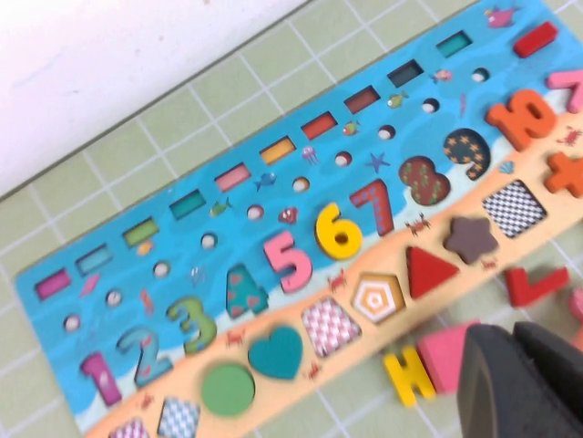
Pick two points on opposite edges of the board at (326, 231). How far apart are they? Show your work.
Real size ≈ 18.2 cm
Endpoints: (265, 128), (391, 340)
Size in the image = √((391 - 265)² + (340 - 128)²) = 247 px
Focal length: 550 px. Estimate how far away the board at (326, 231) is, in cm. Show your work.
Depth = focal length × real size / size in the image = 550 × 18.2 / 247 = 40.5 cm
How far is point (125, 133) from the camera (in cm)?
43.8
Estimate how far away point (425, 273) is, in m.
0.378
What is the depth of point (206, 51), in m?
0.449
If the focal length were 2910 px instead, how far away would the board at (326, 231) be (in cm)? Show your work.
Depth = focal length × real size / size in the image = 2910 × 18.2 / 247 = 214.4 cm
